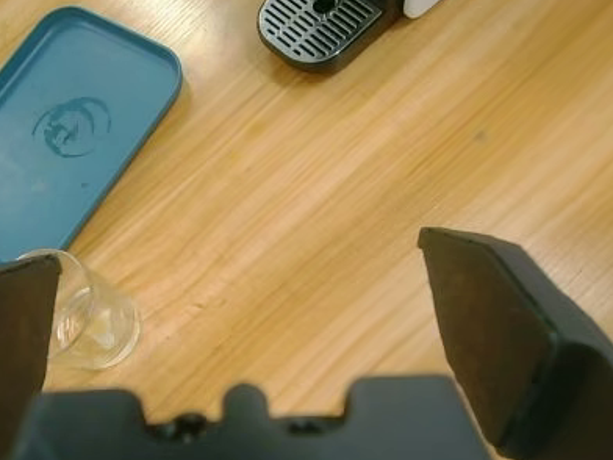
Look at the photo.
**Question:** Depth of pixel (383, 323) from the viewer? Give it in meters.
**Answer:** 0.329 m

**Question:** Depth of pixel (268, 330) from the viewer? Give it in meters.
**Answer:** 0.332 m

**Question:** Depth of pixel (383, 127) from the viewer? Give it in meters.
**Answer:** 0.385 m

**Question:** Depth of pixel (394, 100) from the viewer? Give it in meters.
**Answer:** 0.393 m

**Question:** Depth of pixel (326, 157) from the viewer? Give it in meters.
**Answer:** 0.379 m

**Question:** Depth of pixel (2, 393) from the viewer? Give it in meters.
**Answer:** 0.079 m

